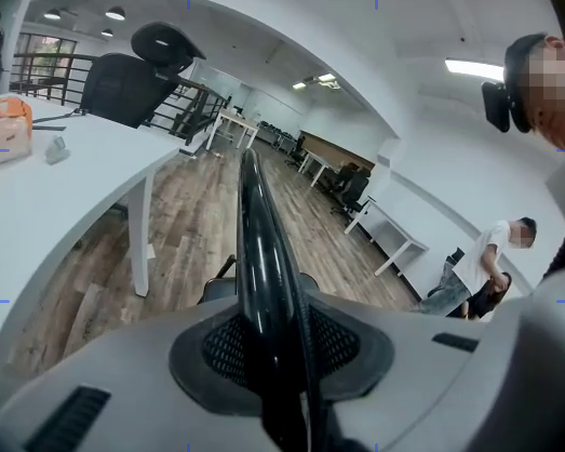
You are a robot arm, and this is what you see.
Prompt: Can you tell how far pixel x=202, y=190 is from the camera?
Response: It's roughly 1.63 m from the lens.

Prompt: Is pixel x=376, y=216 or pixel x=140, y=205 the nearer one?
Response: Closer: pixel x=140, y=205

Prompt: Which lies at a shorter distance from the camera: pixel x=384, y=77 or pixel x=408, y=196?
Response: Should be pixel x=384, y=77.

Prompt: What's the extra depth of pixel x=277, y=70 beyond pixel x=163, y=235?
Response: It's 3.59 m deeper.

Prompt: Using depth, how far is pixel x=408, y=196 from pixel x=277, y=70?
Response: I get 6.15 m.

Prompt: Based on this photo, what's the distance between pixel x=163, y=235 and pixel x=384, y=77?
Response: It comes to 3.85 m.

